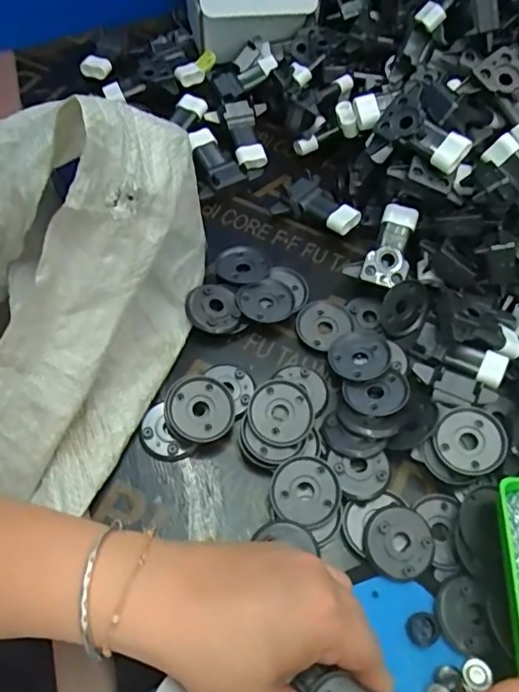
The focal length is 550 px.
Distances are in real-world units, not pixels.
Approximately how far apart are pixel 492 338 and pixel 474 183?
11.6 centimetres

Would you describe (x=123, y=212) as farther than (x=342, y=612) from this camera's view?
Yes

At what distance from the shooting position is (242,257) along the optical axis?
0.429 m

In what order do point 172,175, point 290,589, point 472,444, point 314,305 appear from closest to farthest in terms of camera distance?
point 290,589 < point 172,175 < point 472,444 < point 314,305

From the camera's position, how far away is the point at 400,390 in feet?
1.213

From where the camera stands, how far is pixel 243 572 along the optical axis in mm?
244

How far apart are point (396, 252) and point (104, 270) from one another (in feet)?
0.707

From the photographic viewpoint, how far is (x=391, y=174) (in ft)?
1.312

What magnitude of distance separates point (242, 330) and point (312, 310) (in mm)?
55

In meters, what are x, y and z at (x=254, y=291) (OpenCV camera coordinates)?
(-0.004, -0.041, 0.409)

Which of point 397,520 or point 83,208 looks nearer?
point 83,208

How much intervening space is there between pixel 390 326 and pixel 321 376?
0.216ft

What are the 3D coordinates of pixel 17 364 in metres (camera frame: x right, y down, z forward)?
(-0.142, 0.011, 0.319)

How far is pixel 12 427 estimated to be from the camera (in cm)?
33.0

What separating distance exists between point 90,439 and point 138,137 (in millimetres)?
181

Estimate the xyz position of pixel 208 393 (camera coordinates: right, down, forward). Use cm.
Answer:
(-3.4, 3.1, 35.8)

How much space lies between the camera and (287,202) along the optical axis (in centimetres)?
44.9

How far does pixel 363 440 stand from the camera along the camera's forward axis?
350mm

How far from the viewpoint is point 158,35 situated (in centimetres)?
56.3

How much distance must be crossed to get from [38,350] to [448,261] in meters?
0.285

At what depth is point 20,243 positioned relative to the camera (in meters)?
0.372

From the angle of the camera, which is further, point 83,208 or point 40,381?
point 40,381

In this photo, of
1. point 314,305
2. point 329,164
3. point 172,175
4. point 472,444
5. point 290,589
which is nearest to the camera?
point 290,589
